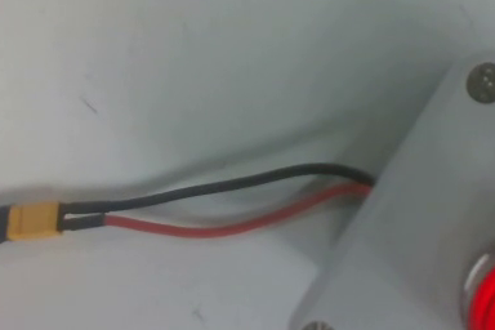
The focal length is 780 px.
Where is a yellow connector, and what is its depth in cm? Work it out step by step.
Location: (32, 221)
Edges: (8, 223), (57, 219)
Size in the image = √((57 − 8)² + (223 − 219)²) = 49 px
Actual size ≈ 1.5 cm
Distance from the camera = focal length × actual size ÷ size in the image = 780 × 1.5 ÷ 49 = 23.9 cm
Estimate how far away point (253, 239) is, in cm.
22.6
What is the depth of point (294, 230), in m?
0.22
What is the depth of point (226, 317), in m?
0.23
